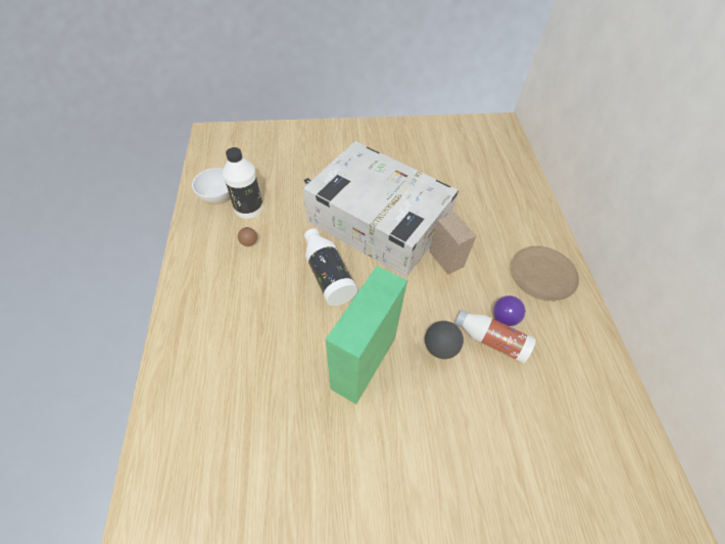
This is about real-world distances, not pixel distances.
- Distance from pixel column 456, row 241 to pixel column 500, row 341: 191mm
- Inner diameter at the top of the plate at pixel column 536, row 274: 129mm
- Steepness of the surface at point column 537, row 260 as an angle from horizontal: 1°
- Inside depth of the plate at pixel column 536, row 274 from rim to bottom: 9mm
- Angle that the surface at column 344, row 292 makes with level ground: 90°
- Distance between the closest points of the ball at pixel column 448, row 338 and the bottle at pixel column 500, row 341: 13mm
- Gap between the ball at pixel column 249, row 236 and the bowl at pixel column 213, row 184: 100mm
